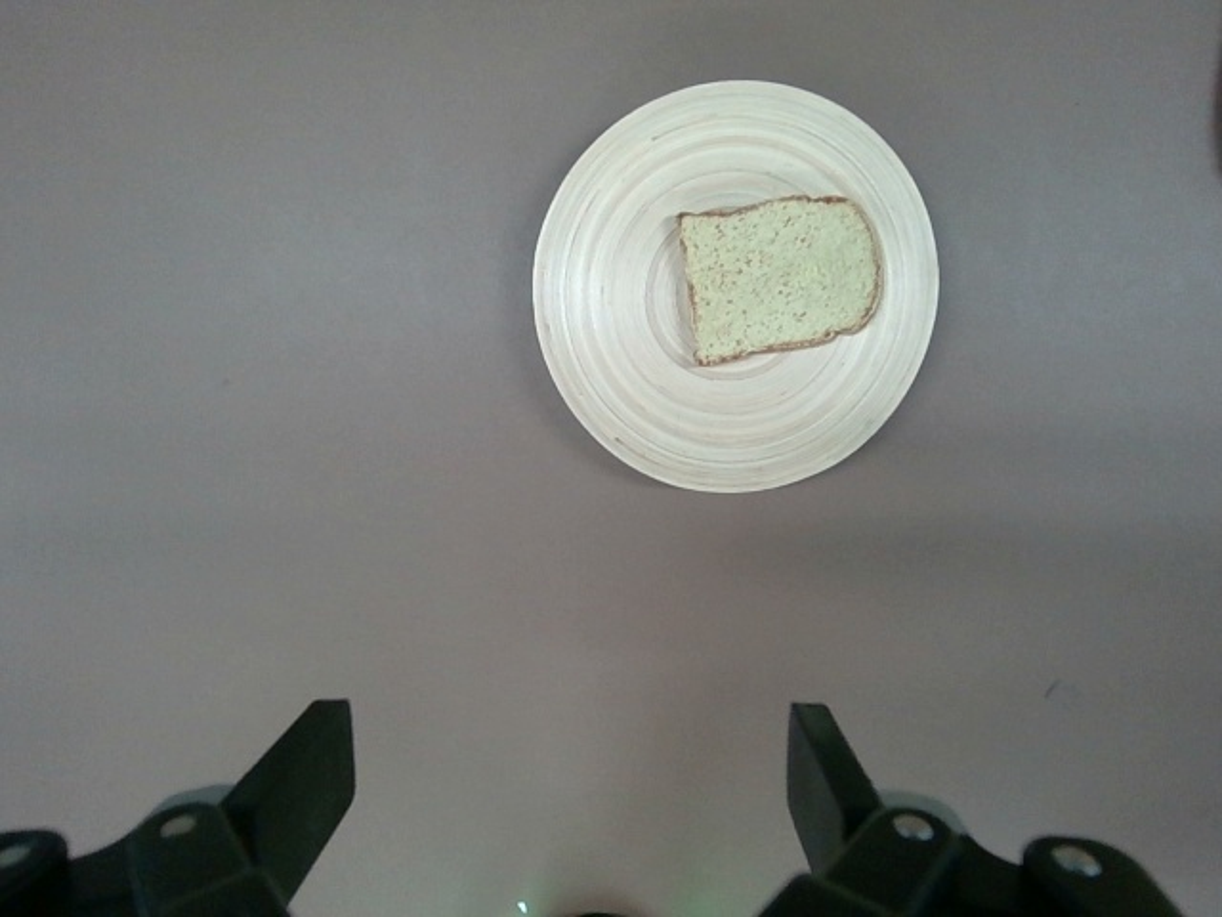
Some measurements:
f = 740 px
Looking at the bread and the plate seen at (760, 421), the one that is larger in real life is the plate.
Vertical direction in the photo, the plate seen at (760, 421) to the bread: up.
